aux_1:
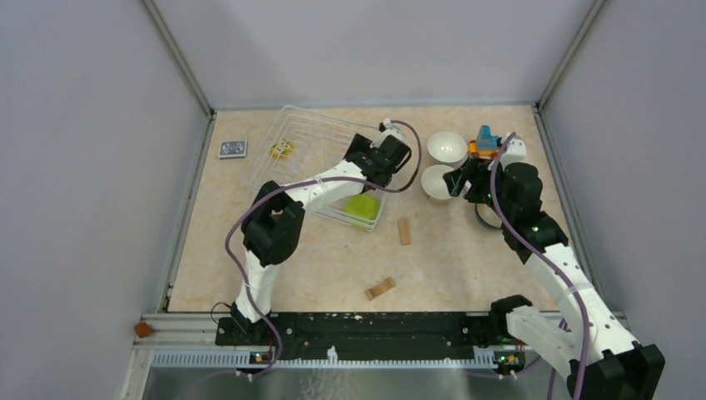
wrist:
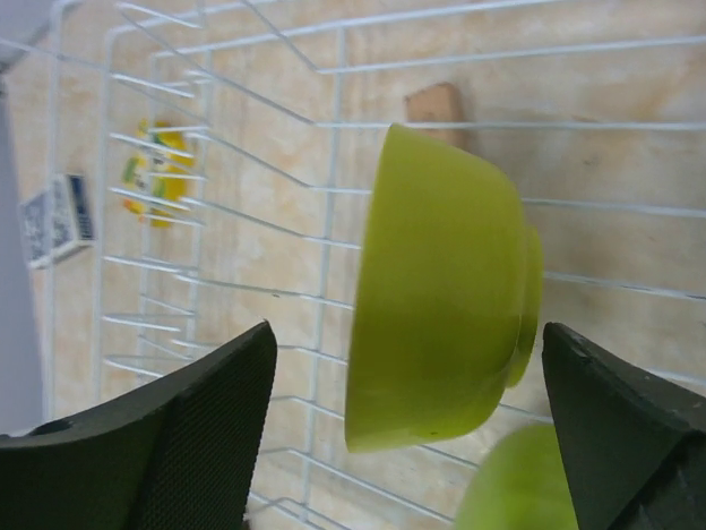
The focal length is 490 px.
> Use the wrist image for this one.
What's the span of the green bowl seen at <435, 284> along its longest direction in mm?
87mm.
